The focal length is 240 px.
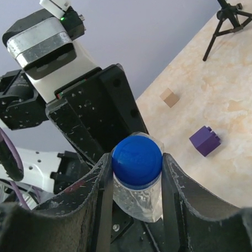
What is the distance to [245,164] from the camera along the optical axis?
0.362 meters

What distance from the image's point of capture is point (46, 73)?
20.6 centimetres

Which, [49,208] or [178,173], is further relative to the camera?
[178,173]

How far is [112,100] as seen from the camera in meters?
0.218

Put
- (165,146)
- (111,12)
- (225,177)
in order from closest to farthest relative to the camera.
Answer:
(225,177) < (165,146) < (111,12)

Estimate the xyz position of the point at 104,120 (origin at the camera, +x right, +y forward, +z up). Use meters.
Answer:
(-0.020, 0.235, 0.005)

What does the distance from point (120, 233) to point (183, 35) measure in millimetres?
614

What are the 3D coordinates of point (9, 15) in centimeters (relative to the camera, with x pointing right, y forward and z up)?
(-28.4, 60.6, 27.0)

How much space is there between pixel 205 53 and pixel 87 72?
17.84 inches

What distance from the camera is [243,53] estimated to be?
510 millimetres

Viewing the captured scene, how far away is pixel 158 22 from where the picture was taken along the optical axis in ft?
2.362

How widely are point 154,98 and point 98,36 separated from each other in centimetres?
23.8

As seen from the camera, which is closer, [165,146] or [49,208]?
[49,208]

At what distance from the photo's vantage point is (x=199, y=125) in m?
0.484

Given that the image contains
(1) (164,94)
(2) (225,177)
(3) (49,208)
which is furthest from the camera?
(1) (164,94)

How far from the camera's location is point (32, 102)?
0.303 meters

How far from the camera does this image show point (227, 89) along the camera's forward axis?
1.579 feet

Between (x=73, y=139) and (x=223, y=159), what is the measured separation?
283 millimetres

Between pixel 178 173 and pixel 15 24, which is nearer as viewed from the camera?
pixel 178 173

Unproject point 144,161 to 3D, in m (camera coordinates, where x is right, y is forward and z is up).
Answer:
(0.010, 0.132, -0.020)

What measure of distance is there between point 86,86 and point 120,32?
540 millimetres

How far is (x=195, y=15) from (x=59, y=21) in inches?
26.85

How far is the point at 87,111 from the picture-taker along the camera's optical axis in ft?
0.740
